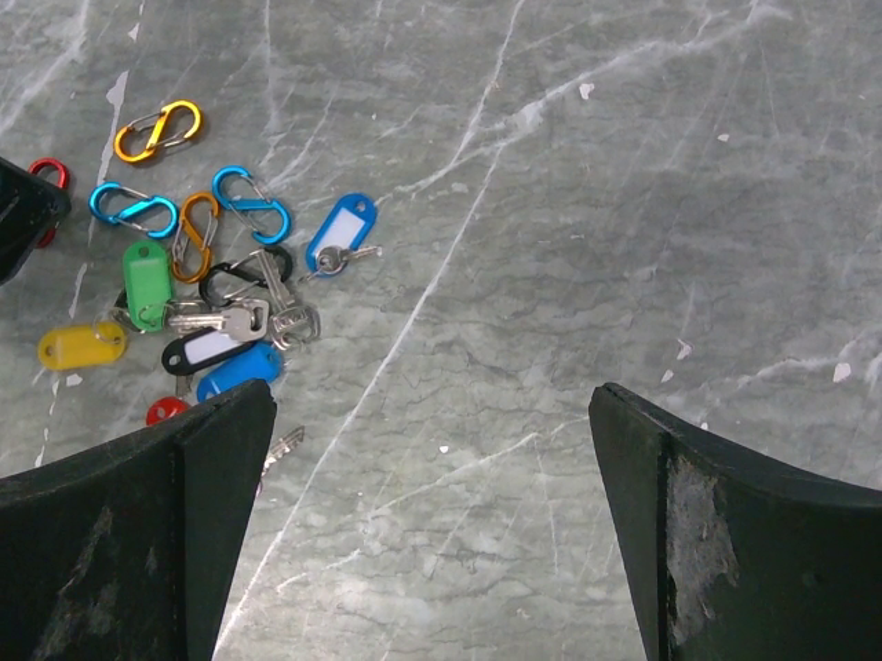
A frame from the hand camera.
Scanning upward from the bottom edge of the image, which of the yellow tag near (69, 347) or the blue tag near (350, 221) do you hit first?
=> The yellow tag
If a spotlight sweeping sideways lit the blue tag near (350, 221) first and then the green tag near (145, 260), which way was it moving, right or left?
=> Left
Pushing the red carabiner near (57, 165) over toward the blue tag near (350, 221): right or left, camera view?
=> Right
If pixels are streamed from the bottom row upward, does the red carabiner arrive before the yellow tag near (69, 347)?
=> No
